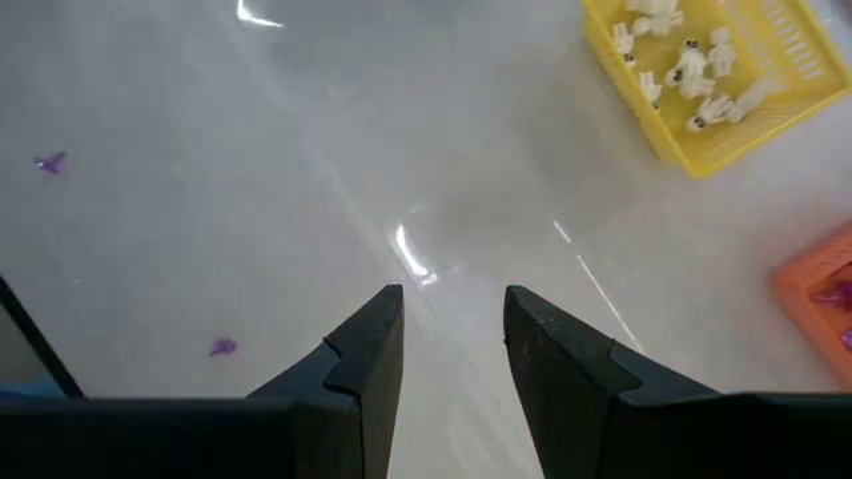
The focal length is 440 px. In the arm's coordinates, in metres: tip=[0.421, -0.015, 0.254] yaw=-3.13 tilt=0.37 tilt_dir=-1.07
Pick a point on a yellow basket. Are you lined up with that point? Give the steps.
Yellow basket: pixel (788, 53)
Going straight down, the gripper lands at: (492, 251)
Error right in the picture ≈ 0.201 m
Error up in the picture ≈ 0.140 m
Picture right, in the arm's axes = (cos(yaw), sin(yaw)) = (cos(-3.13), sin(-3.13)) = (-1.000, -0.012)
Picture up, in the arm's axes = (-sin(yaw), cos(yaw)) = (0.012, -1.000)
Move = error right * picture right + error up * picture up = 0.201 * (-1.000, -0.012) + 0.140 * (0.012, -1.000) = (-0.199, -0.142) m
Goal = tip + move = (0.421, -0.015) + (-0.199, -0.142) = (0.222, -0.157) m
Length of the move = sqrt((-0.199)^2 + (-0.142)^2) = 0.244 m
Lined up (within 0.02 m)? 0.244 >= 0.02, so no
